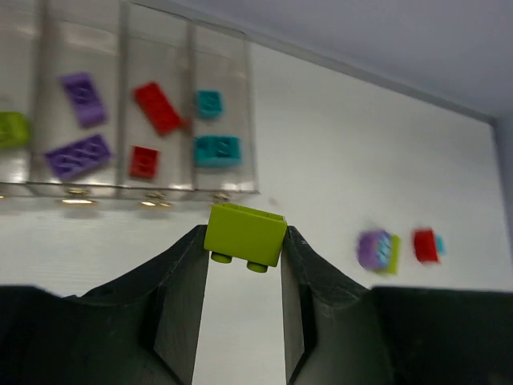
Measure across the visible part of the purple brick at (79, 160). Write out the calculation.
Physical span ≈ 3.4 cm
Edge pixels: (72, 143), (85, 171)
Span in the image = √((85 - 72)² + (171 - 143)²) = 31 px
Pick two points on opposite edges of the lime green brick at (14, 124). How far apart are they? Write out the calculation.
Physical span ≈ 3.7 cm
Edge pixels: (14, 111), (14, 147)
Span in the image = 147 - 111 = 36 px
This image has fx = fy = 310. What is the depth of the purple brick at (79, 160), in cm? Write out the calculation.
Depth = focal length · physical span / span in the image = 310 · 3.4 / 31 = 34.0 cm
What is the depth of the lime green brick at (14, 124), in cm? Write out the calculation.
Depth = focal length · physical span / span in the image = 310 · 3.7 / 36 = 31.9 cm
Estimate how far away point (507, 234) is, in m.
0.703
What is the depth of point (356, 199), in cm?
53.1
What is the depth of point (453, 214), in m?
0.635
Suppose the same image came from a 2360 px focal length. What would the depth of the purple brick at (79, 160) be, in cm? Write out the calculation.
Depth = focal length · physical span / span in the image = 2360 · 3.4 / 31 = 258.8 cm
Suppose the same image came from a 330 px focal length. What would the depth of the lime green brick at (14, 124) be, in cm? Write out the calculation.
Depth = focal length · physical span / span in the image = 330 · 3.7 / 36 = 33.9 cm
